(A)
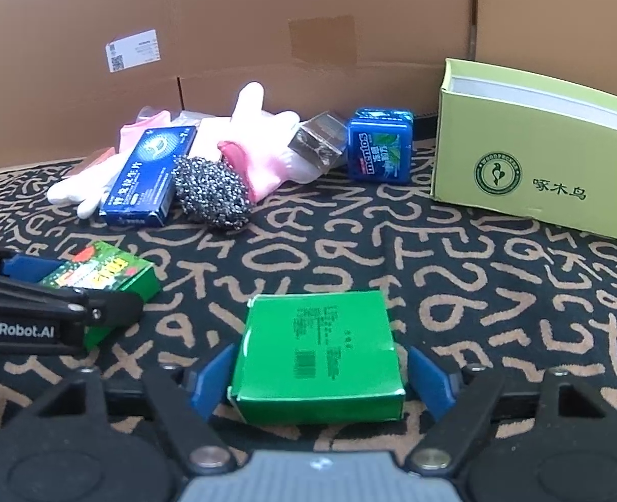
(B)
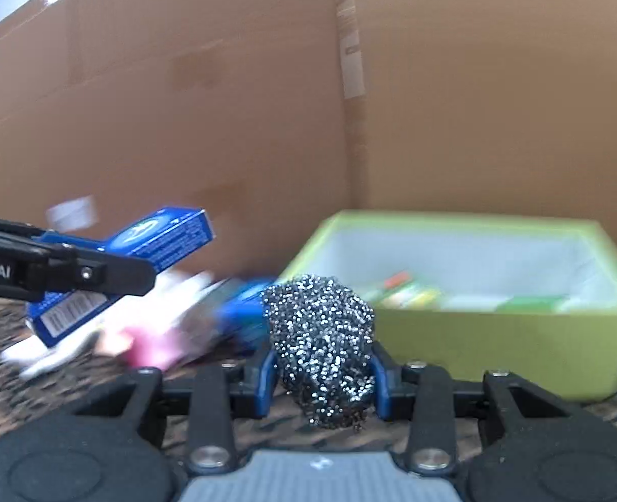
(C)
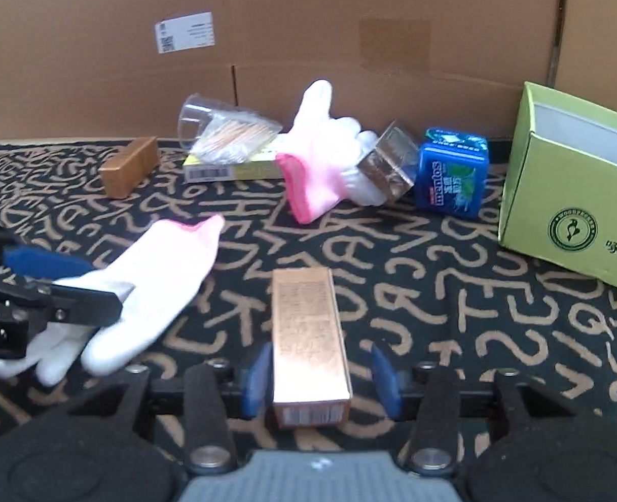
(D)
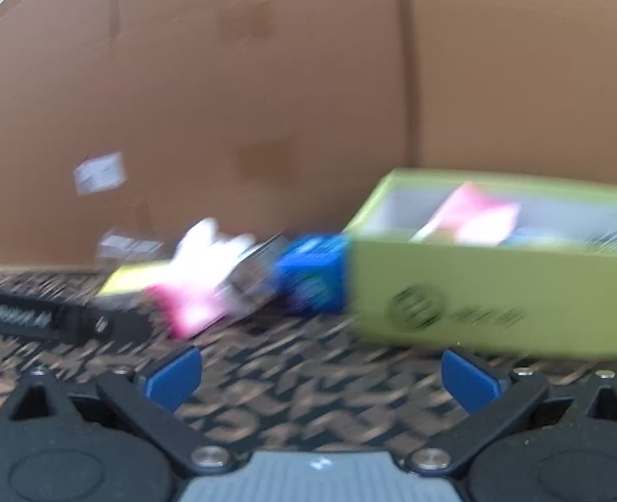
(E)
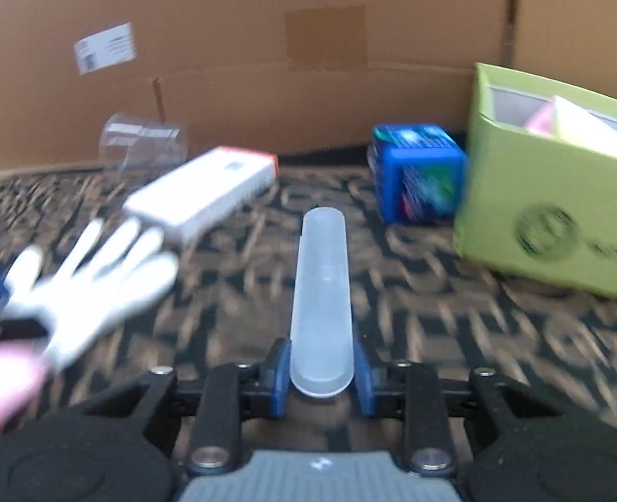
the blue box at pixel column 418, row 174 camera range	23 cm
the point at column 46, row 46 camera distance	32 cm
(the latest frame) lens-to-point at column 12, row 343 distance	12 cm
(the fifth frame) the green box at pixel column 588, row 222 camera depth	16 cm
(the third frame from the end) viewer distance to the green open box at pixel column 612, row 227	19 cm
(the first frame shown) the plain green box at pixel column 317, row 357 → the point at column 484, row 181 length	20 cm
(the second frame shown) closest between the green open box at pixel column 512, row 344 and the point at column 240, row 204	The green open box at pixel column 512, row 344
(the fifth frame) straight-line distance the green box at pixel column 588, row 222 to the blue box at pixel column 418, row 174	11 cm
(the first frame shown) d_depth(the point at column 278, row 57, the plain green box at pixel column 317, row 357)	25 cm
